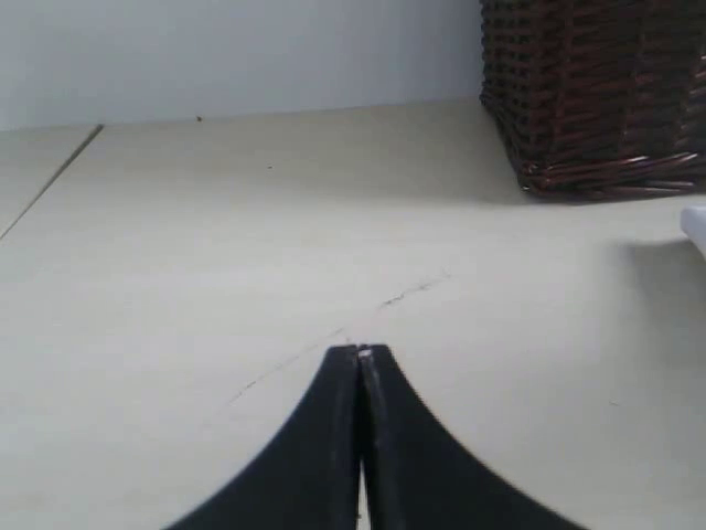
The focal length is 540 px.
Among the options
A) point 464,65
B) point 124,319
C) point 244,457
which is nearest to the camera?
point 244,457

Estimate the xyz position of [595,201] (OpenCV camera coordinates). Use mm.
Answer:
(204, -33, 458)

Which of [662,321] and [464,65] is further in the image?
[464,65]

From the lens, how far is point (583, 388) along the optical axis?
310mm

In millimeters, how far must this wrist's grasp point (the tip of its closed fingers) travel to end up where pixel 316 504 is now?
57

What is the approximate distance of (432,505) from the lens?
62 mm

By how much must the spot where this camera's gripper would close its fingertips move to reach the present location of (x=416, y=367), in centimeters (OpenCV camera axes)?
(3.8, 4.6, 21.4)

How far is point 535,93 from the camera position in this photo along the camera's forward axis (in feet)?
1.372

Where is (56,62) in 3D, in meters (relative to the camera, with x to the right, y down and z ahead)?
(-0.351, -0.213, 0.656)

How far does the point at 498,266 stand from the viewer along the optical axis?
40.3cm

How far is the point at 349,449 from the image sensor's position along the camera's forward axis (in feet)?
0.255

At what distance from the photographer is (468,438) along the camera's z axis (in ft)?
0.954

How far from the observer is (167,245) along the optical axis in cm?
46.8

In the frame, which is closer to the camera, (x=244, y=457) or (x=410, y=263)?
(x=244, y=457)

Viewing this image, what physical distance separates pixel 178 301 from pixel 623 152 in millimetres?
363

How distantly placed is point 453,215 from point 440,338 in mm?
143

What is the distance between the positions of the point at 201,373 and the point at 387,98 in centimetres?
43.2

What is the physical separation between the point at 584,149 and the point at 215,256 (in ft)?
1.011

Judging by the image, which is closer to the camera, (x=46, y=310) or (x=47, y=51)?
(x=46, y=310)

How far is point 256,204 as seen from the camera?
0.509 meters

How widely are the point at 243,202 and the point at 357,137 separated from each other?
0.535 ft

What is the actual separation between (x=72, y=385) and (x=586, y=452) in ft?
1.004

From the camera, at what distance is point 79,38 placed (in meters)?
0.636

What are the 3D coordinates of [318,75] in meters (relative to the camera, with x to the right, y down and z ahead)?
(-0.039, -0.197, 0.649)

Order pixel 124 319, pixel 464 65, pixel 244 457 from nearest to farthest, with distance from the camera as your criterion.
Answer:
pixel 244 457 < pixel 124 319 < pixel 464 65

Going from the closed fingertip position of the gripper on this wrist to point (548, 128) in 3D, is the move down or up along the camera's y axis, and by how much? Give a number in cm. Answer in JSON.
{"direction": "up", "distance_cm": 12.0}

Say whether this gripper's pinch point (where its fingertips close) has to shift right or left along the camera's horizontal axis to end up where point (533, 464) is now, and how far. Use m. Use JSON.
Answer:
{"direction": "right", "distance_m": 0.090}
